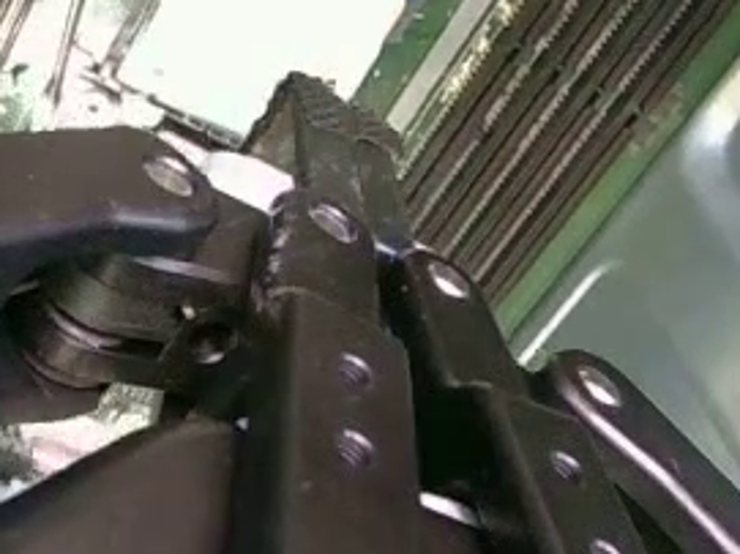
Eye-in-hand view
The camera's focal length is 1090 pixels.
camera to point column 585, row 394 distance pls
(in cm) The camera is 12.2 cm from point column 585, row 394.
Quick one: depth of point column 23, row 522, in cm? Its depth is about 6.9 cm.
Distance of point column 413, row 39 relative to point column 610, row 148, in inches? It comes to 2.0 in.
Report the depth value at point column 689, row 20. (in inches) Around 8.9 in.
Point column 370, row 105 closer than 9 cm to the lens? No.
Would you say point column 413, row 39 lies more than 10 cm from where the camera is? Yes.
